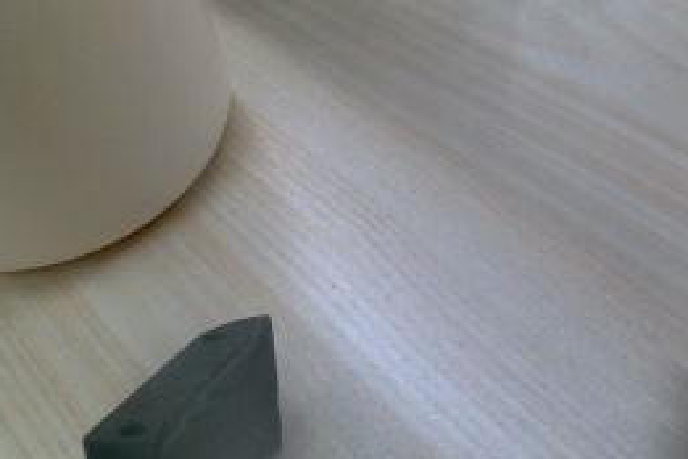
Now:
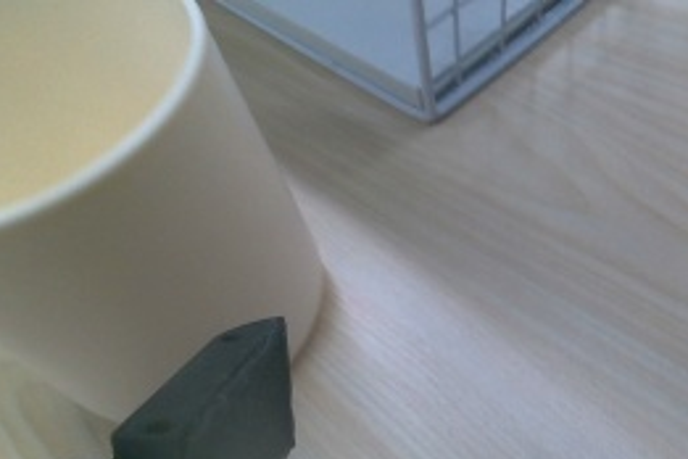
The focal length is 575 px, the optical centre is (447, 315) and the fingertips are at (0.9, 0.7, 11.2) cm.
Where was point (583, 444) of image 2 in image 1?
[564, 325]
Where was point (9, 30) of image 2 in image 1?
out of view
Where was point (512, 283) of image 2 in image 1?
[485, 129]
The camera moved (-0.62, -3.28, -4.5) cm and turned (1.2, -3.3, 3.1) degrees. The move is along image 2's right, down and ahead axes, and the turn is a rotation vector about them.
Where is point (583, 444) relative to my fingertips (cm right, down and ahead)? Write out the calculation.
In image 1: (564, 325)
Lens distortion: small
With the camera's turn undone = (564, 325) rotated by (-1.2, 3.3, -3.1) degrees = (600, 330)
Parallax in y = 330 - 444 = -114 px
Pixels from centre = 330 - 315 = 15 px
Depth = (focal length * move down - pixels from centre * move ahead) / parallax = (575 * (-3.28) - 15 * (-4.5)) / (-114) = (-1886 - (-67.5)) / (-114) = -1818.5 / (-114) = 16.0 cm
Right of the camera = (x - centre x) * depth / focal length = (583 - 447) * 16.0 / 575 = 3.8 cm
Down from the camera = (y - centre y) * depth / focal length = (444 - 315) * 16.0 / 575 = 3.6 cm
Offset = (right, down, depth) - fingertips = (3.8, 3.6, 16.0) - (0.9, 0.7, 11.2) = (2.9, 2.9, 4.8) cm
Would closing now pinch that exact spot? no
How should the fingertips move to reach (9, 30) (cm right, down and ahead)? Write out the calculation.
In image 1: out of view, so can't triangulate
Depth by eye: about 13.6 cm
Right of the camera: about -10.5 cm
Down from the camera: about -6.8 cm
Offset = (right, down, depth) - fingertips = (-10.5, -6.8, 13.6) - (0.9, 0.7, 11.2) = (-11.4, -7.5, 2.4) cm
Would closing now pinch that exact spot? no
